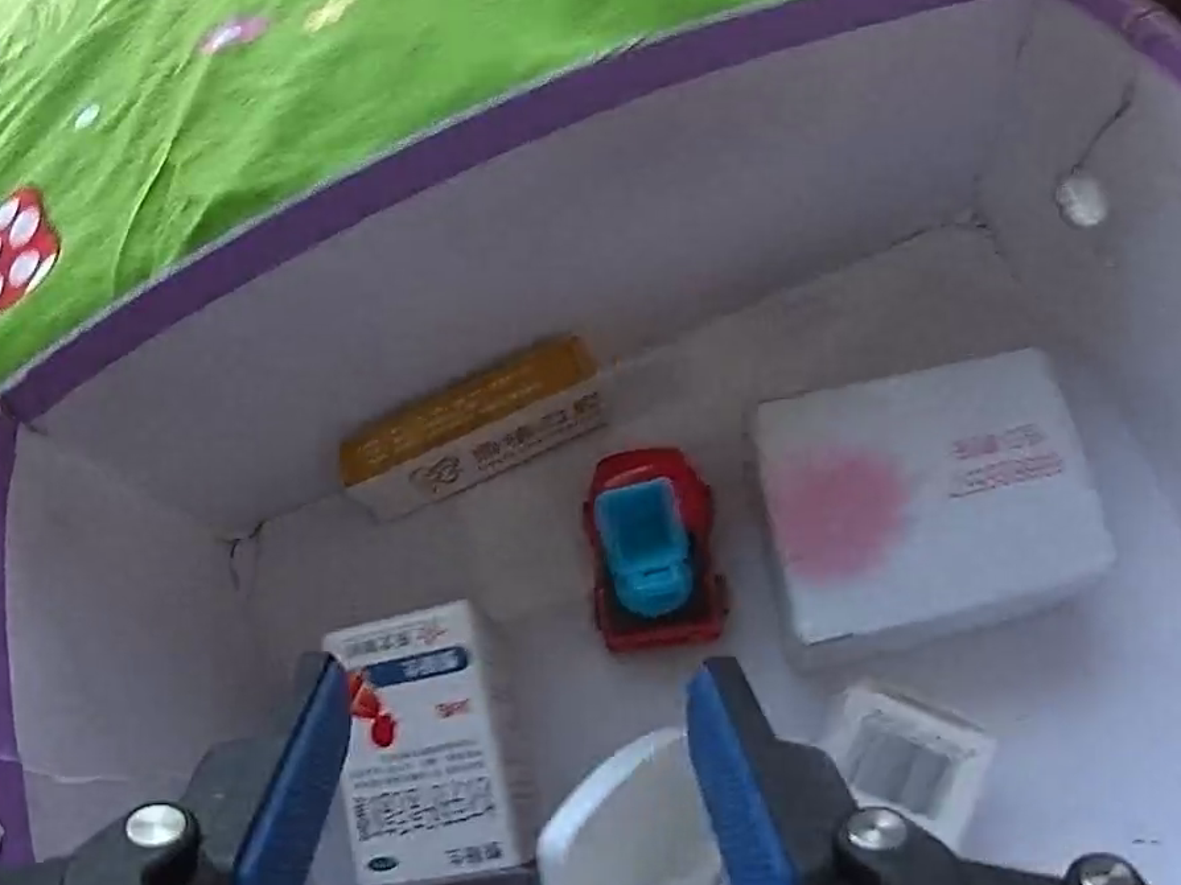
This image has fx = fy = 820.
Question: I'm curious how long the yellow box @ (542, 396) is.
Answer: approx. 7.8 centimetres

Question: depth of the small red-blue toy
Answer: approx. 18.8 centimetres

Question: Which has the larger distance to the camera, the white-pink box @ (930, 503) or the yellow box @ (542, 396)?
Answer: the yellow box

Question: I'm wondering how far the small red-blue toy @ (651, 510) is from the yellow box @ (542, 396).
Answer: approx. 5.2 centimetres

